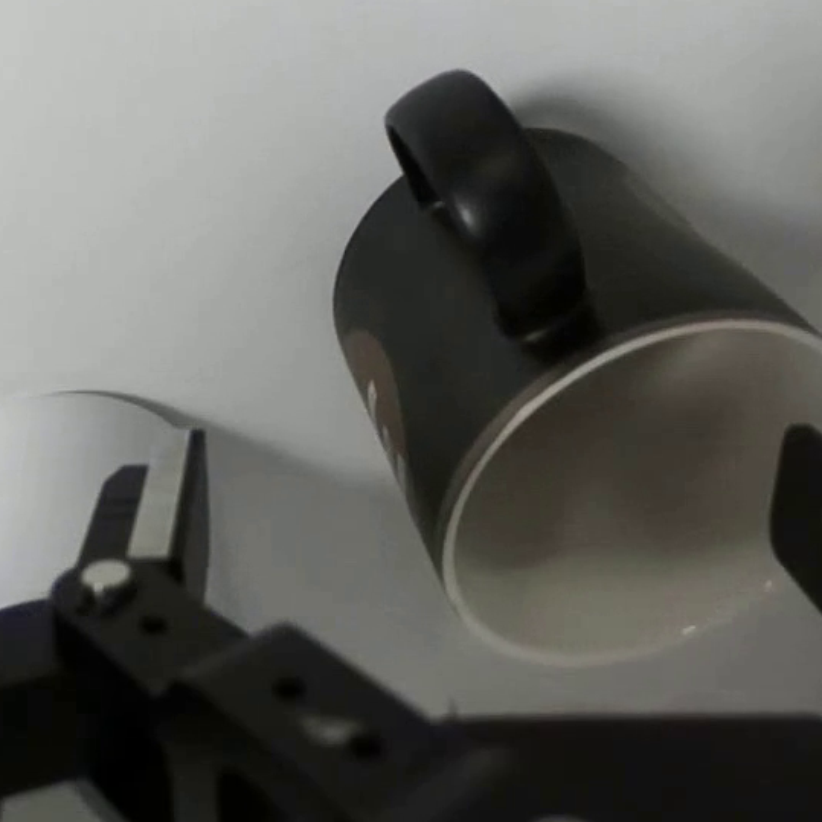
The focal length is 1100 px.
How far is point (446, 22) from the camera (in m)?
0.244
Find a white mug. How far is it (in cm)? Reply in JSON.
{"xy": [6, 504], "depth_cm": 24.7}
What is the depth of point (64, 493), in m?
0.248
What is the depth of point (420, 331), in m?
0.226
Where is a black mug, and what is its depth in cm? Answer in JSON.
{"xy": [525, 382], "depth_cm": 19.3}
